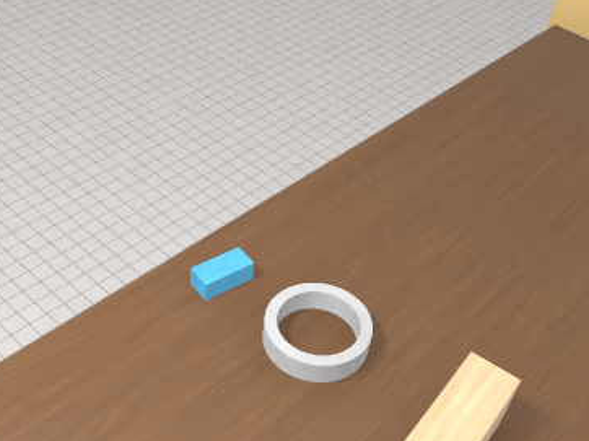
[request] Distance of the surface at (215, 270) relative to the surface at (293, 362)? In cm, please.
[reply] 12.5 cm
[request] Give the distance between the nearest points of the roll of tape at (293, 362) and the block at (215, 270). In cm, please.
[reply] 4.5 cm
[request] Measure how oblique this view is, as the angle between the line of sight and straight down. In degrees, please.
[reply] 49 deg
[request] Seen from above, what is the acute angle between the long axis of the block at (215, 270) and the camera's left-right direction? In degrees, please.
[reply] 38 deg
